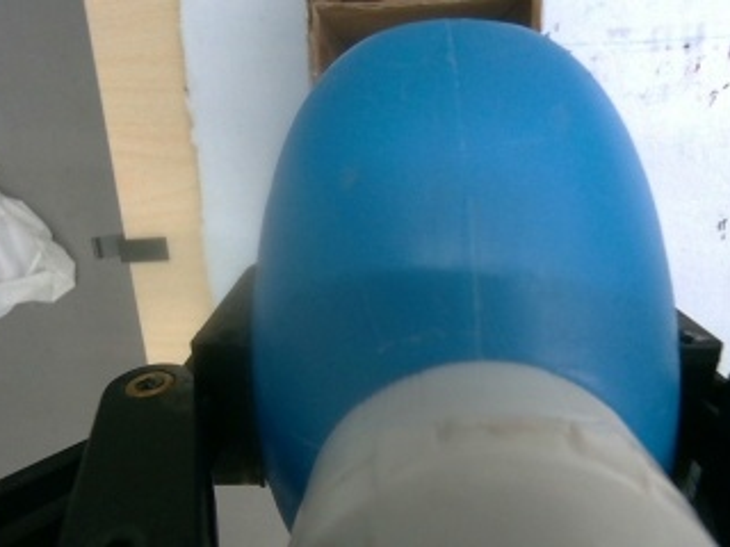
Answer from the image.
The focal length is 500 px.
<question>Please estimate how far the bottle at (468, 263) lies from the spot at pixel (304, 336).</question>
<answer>Estimated: 2.4 cm.</answer>
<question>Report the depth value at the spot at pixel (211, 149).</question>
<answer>40.5 cm or so.</answer>
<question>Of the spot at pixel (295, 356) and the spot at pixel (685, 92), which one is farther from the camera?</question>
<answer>The spot at pixel (685, 92) is further.</answer>
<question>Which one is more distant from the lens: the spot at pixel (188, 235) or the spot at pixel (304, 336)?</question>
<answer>I'd go with the spot at pixel (188, 235).</answer>
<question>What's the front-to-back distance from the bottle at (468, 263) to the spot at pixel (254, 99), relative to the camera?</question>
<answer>The spot at pixel (254, 99) is 32.7 cm farther back.</answer>
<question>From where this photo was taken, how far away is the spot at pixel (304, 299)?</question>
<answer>I'd say 6.9 cm.</answer>
